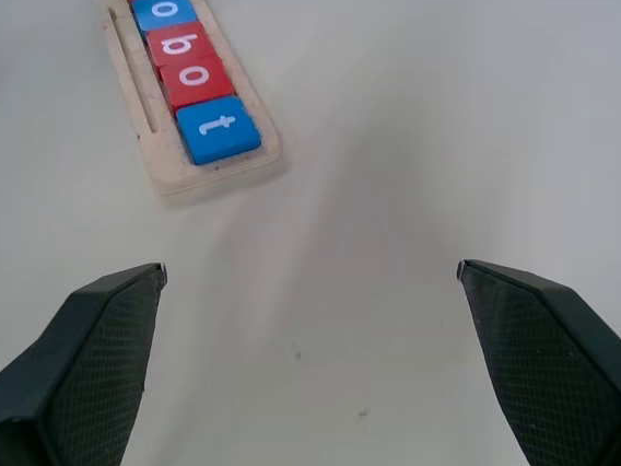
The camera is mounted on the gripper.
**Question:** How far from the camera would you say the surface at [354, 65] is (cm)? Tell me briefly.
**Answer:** The camera sees the surface at [354, 65] at a depth of 23.1 centimetres.

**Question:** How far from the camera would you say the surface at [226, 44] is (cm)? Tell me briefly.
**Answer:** The camera sees the surface at [226, 44] at a depth of 22.2 centimetres.

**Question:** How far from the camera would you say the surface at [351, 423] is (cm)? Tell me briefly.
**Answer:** The camera sees the surface at [351, 423] at a depth of 14.2 centimetres.

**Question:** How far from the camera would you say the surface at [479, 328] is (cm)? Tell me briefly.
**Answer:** The camera sees the surface at [479, 328] at a depth of 9.7 centimetres.

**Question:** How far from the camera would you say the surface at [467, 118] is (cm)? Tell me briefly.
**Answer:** The camera sees the surface at [467, 118] at a depth of 21.8 centimetres.

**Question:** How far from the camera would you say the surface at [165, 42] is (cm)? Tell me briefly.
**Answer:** The camera sees the surface at [165, 42] at a depth of 21.4 centimetres.

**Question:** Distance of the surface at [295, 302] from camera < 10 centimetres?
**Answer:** Nope

